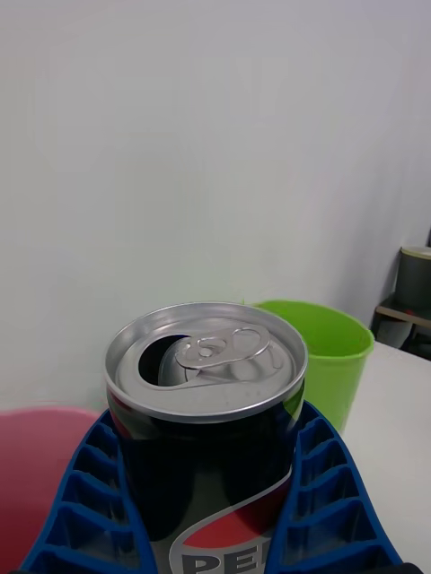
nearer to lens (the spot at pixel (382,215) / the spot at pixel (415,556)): spot at pixel (415,556)
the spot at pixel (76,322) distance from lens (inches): 15
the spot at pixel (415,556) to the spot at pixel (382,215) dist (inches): 38
